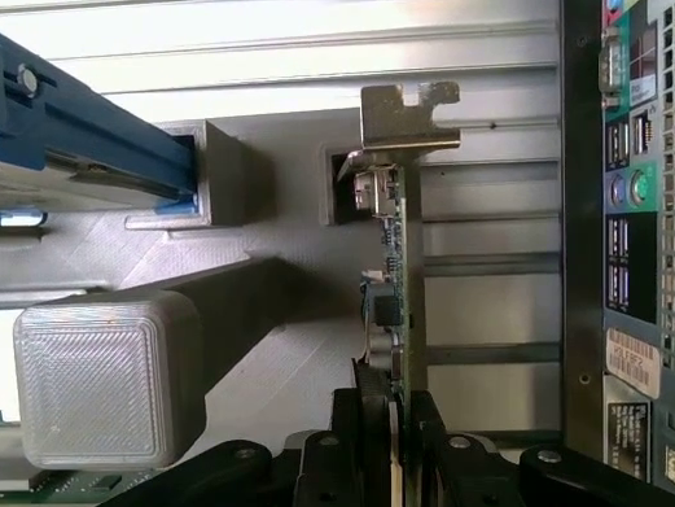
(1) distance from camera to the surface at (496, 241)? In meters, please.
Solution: 0.223 meters.
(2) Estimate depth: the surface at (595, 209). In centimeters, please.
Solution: 20.0 centimeters.
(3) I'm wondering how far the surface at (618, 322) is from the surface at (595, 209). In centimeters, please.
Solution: 4.5 centimeters.
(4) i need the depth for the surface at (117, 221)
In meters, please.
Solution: 0.225 meters.
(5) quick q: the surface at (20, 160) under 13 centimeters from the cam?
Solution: Yep.
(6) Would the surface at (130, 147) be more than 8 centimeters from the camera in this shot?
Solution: Yep.
